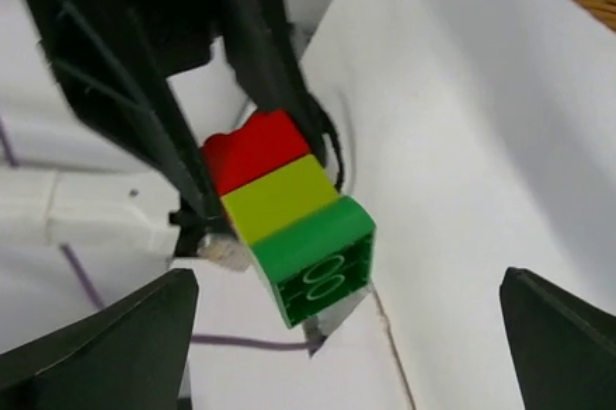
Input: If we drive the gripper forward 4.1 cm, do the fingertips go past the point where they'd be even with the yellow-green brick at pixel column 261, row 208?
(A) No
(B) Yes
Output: (B)
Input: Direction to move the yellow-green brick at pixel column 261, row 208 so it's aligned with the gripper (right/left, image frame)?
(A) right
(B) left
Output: (A)
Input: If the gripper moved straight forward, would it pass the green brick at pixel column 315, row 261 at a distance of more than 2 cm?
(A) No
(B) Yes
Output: (A)
